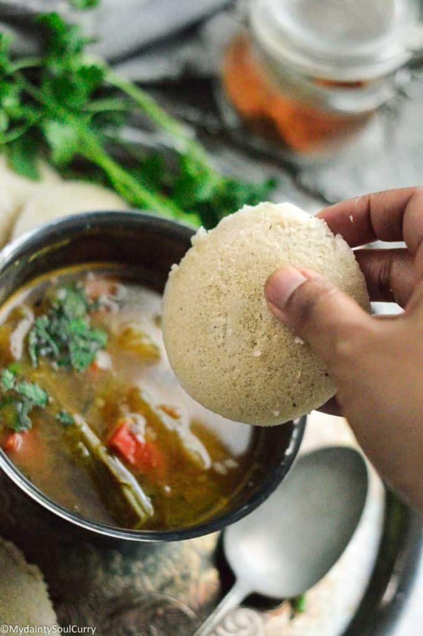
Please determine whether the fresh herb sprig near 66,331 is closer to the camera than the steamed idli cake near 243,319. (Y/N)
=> N
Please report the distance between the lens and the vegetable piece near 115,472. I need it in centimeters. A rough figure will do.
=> roughly 43 centimeters
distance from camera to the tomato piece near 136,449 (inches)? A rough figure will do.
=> roughly 17 inches
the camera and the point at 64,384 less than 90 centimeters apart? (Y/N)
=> Y
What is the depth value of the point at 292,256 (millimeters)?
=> roughly 385 millimeters
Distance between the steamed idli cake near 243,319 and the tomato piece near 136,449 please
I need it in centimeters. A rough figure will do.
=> roughly 8 centimeters
